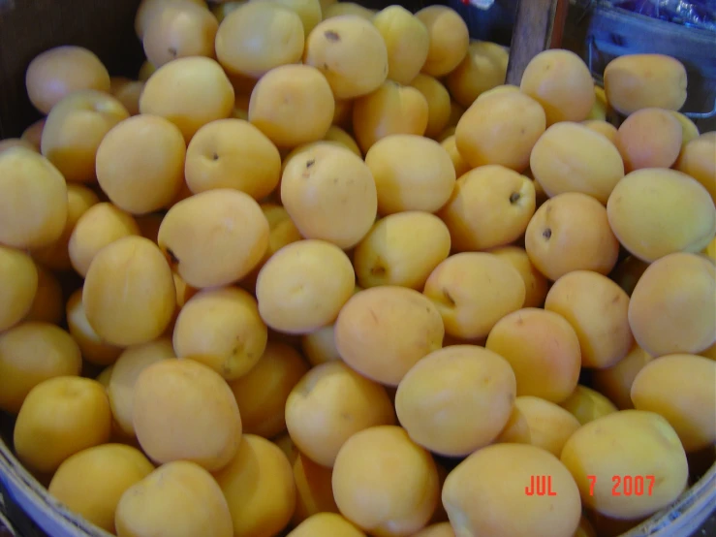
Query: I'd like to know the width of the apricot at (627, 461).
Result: My estimate is 42 millimetres.
